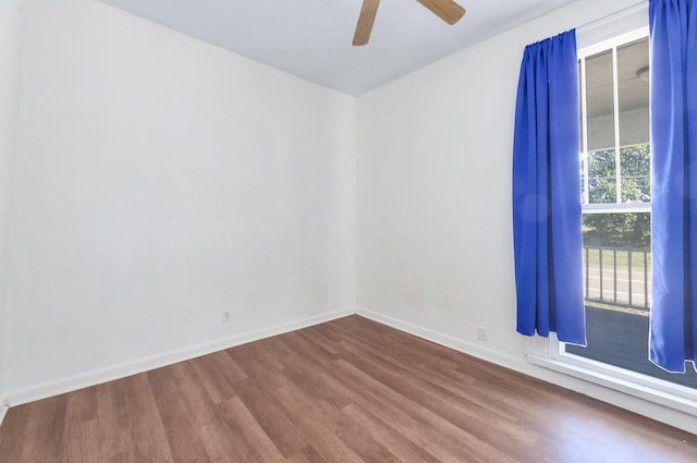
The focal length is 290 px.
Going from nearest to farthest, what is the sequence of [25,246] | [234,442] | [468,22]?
[234,442] → [25,246] → [468,22]

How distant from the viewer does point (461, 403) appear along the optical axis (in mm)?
1962

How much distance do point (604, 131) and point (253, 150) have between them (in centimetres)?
356

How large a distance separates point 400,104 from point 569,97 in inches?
66.7

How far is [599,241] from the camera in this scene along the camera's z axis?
9.27 ft

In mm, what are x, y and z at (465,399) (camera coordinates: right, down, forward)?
(800, 1146, 2012)

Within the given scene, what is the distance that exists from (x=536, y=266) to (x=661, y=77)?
1339 millimetres

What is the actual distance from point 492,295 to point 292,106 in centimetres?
287

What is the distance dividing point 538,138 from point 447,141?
862mm

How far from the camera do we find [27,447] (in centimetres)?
159

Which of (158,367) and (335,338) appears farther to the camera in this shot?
(335,338)

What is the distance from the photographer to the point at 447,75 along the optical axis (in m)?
2.92

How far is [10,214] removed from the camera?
6.29ft

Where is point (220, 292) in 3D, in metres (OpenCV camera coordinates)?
(-1.23, 0.59, 2.84)

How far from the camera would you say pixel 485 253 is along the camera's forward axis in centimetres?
266

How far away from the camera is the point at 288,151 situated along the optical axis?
3.31m

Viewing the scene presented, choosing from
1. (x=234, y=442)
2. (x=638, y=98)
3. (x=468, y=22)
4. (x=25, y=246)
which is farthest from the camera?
(x=638, y=98)

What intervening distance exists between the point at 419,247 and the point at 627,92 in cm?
258

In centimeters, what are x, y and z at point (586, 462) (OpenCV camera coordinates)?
(120, 117, 149)

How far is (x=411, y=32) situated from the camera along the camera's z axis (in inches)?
101

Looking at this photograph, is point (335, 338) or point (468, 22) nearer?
point (468, 22)

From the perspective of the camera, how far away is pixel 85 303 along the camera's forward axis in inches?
86.0

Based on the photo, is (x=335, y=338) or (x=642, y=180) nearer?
(x=642, y=180)
